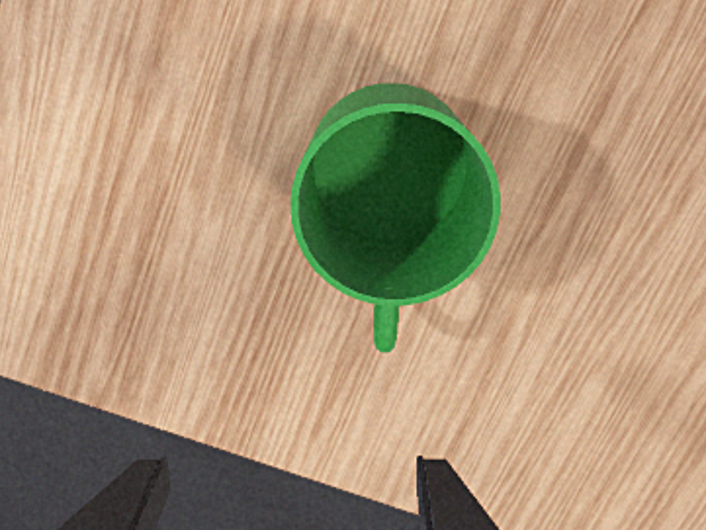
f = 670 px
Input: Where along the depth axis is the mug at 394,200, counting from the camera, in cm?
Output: 33.9 centimeters
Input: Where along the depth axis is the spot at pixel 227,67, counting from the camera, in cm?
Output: 32.2 centimeters
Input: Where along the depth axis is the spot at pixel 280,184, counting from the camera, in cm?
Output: 34.2 centimeters
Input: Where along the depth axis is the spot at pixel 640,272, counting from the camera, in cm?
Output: 35.4 centimeters
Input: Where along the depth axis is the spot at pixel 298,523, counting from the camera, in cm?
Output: 125.5 centimeters
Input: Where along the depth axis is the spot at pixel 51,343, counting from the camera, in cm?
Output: 37.7 centimeters
